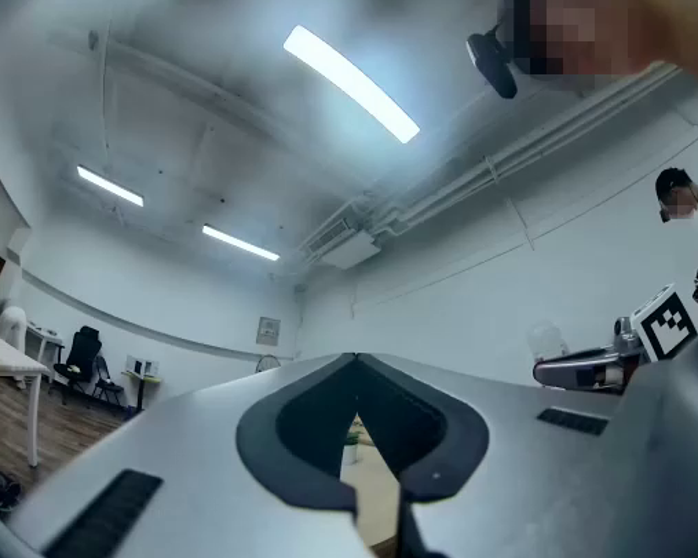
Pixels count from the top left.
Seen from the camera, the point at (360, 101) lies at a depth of 1.20 meters.
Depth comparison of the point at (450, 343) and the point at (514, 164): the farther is the point at (450, 343).
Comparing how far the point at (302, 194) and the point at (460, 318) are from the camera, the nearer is the point at (460, 318).
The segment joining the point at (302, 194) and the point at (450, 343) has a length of 2.80 meters.
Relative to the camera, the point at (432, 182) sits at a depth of 2.64 meters.
